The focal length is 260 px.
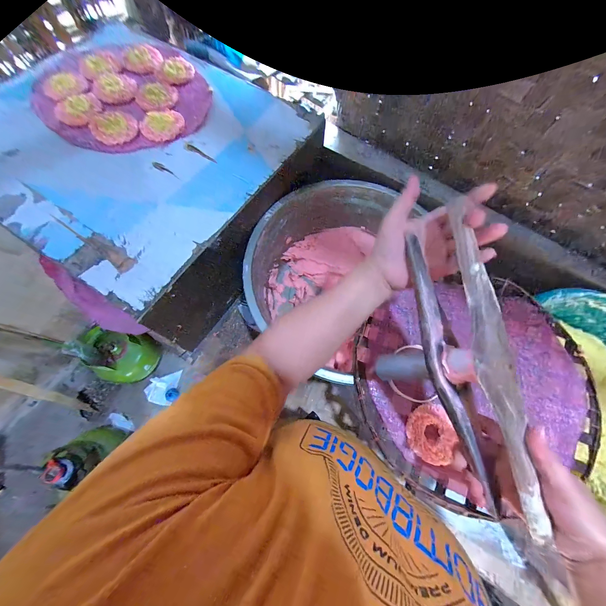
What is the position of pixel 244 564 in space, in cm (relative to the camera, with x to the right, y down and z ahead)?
(-3.2, 14.4, 14.3)

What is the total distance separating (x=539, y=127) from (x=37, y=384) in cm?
185.9

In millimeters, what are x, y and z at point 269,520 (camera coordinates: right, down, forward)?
(-22, 141, 168)

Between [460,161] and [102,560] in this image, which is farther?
[460,161]

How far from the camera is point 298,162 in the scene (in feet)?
1.656

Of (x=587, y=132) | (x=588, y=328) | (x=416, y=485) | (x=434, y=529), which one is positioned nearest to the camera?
(x=434, y=529)

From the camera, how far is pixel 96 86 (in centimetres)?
50.9

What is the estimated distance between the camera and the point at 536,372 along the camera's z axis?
426 mm

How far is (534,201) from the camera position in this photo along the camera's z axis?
1.933 ft

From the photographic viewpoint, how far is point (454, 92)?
0.541 m

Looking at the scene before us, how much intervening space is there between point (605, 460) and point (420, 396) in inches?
15.28

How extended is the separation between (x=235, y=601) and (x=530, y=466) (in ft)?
0.852

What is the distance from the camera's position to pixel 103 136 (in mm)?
459

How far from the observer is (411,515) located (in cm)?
25.3

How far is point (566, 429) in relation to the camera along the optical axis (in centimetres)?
39.3

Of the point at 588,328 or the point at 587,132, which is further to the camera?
the point at 588,328

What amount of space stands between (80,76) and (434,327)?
2.571ft

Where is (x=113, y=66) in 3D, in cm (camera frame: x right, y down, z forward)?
(-38.9, -48.7, 53.4)

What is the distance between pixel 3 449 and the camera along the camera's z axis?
1126mm

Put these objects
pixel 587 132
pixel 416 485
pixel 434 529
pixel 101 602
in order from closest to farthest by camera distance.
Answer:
pixel 101 602, pixel 434 529, pixel 416 485, pixel 587 132

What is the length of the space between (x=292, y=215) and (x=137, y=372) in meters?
1.053

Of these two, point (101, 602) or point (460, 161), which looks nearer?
point (101, 602)

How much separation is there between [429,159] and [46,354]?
147.5cm
